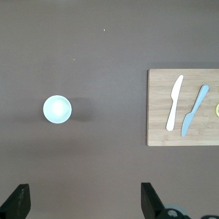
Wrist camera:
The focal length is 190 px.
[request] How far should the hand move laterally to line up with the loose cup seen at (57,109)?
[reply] left by 0.095 m
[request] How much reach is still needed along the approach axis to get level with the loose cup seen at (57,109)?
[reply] 0.353 m
